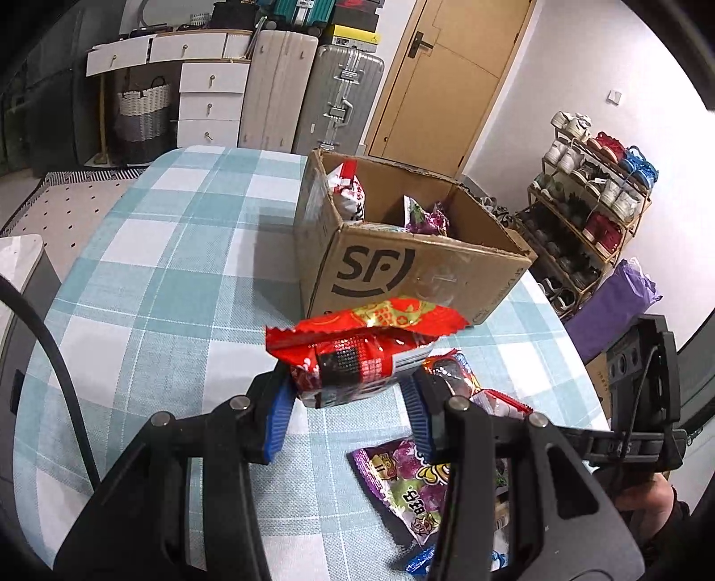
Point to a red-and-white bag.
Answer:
(348, 192)

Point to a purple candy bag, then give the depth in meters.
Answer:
(410,486), 0.137 meters

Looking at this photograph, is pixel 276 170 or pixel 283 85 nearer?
pixel 276 170

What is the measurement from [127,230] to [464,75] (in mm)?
2211

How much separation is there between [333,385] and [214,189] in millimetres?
334

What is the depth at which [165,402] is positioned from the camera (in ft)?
0.456

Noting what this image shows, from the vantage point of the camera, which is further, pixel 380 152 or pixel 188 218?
pixel 380 152

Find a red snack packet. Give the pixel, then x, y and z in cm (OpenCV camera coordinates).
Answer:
(357, 352), at (0.3, 2.4, 9.2)

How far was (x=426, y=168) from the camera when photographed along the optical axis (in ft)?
6.762

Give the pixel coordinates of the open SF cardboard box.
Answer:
[401,277]

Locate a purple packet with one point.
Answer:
[424,219]

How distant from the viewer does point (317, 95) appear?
111.0 centimetres

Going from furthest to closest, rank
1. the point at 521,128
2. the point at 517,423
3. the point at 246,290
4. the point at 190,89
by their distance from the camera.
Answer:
the point at 521,128 → the point at 190,89 → the point at 246,290 → the point at 517,423

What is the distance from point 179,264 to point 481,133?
7.899 feet

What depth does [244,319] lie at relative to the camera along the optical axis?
0.206 m

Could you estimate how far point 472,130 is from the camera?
1.804 m

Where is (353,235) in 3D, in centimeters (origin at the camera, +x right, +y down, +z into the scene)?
(0.2, -2.6, 15.3)

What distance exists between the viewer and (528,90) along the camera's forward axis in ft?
4.812

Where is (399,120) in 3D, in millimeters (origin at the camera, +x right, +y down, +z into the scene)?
(361, -1184, 1743)

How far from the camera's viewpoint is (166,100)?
999 millimetres

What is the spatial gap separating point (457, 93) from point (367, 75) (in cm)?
98.8

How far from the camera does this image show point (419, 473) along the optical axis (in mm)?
144

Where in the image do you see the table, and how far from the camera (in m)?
[157, 277], 0.204 m
